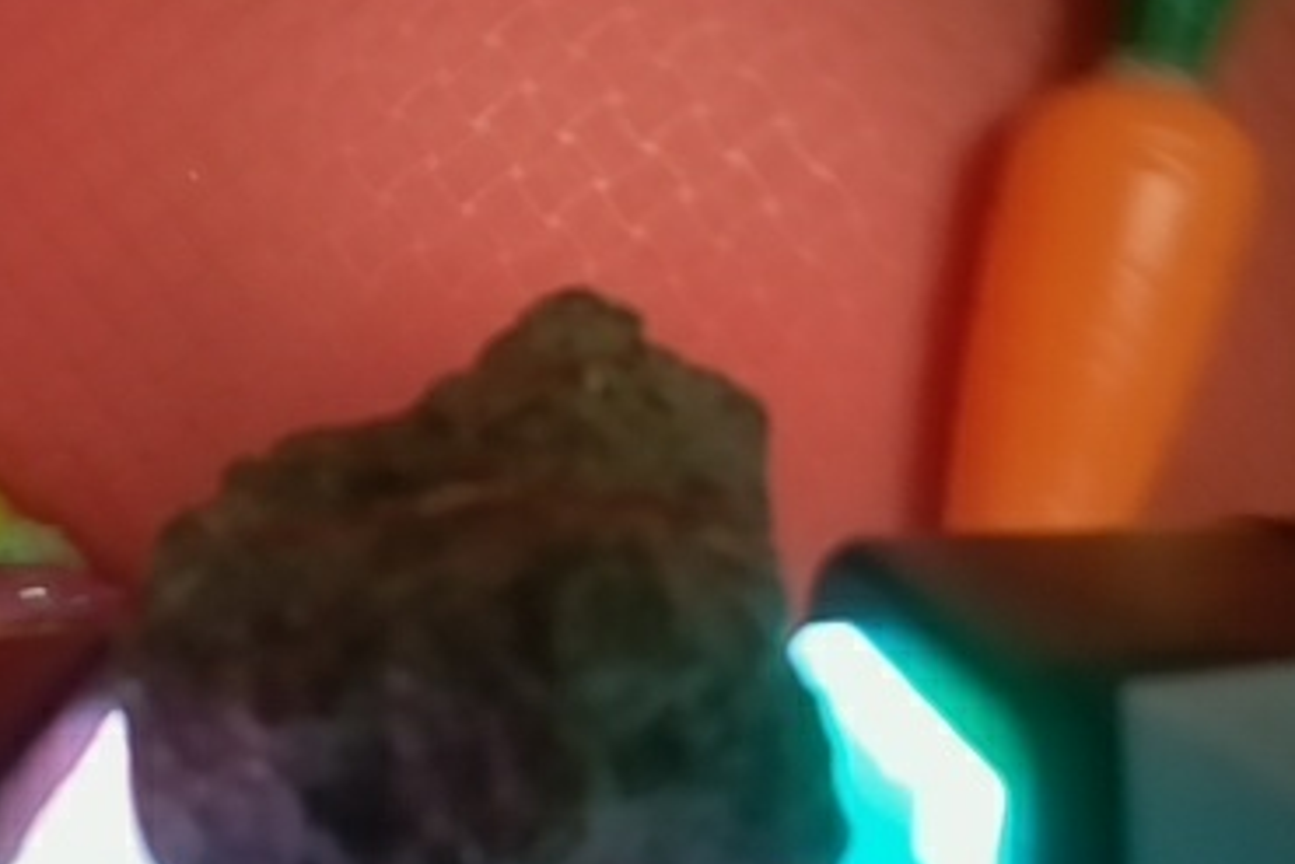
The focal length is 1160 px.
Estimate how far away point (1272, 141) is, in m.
0.157
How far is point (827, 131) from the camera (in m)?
0.160
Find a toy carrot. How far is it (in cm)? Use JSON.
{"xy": [1132, 180], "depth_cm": 14.2}
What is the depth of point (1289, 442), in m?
0.159
